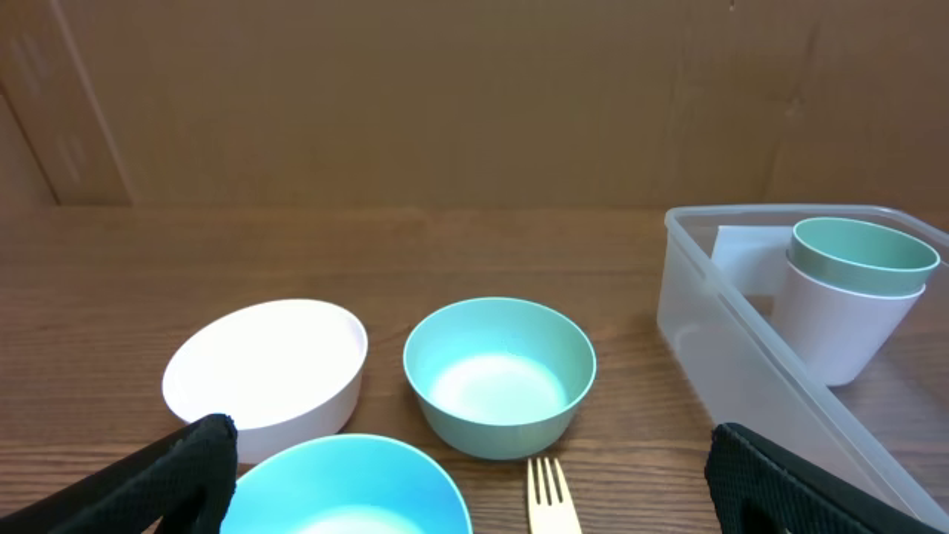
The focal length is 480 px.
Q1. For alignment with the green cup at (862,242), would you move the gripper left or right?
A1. right

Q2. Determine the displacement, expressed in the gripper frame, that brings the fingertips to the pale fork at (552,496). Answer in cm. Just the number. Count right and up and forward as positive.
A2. (4, -16, 11)

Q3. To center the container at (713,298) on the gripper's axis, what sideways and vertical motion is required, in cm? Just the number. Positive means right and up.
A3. (15, -7)

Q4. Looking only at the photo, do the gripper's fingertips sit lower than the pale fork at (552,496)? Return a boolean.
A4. false

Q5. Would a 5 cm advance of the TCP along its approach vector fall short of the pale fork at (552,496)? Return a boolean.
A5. true

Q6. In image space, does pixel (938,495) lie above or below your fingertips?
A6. below

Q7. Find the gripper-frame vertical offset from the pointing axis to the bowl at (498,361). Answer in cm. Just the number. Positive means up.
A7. -14

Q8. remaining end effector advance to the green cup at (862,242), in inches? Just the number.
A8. 9

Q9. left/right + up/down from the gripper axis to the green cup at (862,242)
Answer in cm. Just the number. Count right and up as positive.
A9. (26, -5)

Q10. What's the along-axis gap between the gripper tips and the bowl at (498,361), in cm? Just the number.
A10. 22

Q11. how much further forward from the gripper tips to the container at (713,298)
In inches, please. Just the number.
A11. 7

